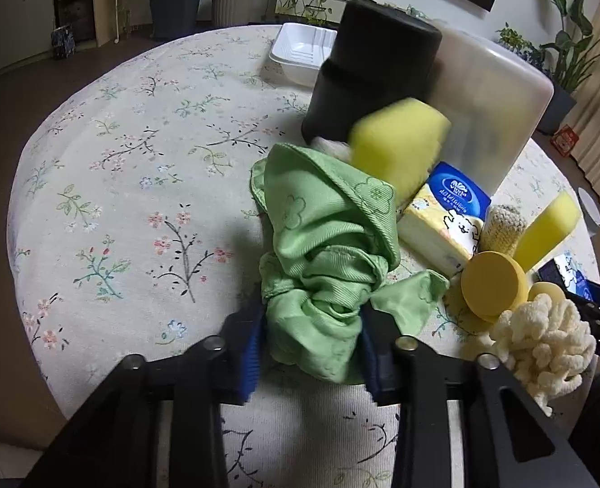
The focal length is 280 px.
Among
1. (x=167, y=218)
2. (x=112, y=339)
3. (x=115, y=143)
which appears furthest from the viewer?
(x=115, y=143)

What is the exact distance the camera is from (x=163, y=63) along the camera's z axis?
0.833 ft

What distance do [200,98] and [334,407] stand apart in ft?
0.844

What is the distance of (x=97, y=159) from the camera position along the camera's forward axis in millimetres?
160

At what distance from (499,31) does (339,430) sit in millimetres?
2759

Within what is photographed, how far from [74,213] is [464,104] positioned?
0.269 metres

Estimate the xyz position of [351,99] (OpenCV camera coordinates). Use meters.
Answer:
(0.032, -0.091, 0.157)

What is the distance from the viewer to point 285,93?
24.1cm

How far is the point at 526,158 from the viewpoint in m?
0.289

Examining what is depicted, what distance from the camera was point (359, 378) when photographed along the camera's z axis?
9.0cm

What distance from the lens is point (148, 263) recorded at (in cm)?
13.2

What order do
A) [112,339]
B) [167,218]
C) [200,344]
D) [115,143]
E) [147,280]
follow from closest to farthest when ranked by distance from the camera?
[200,344] → [112,339] → [147,280] → [167,218] → [115,143]

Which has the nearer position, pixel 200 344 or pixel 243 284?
pixel 200 344

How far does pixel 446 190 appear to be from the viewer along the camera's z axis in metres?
0.163

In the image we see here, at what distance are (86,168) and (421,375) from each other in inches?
8.95

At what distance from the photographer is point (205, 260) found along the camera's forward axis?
0.457 ft

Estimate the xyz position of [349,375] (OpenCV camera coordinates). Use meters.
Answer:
(0.017, 0.046, 0.088)

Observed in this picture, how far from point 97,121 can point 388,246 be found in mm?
255

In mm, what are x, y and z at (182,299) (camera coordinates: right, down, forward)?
(-57, 28, 126)

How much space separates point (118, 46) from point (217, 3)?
2.759 ft

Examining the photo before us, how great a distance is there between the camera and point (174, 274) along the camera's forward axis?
0.432 feet

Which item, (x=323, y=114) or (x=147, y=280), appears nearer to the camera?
(x=147, y=280)

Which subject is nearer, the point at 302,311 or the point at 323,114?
the point at 302,311
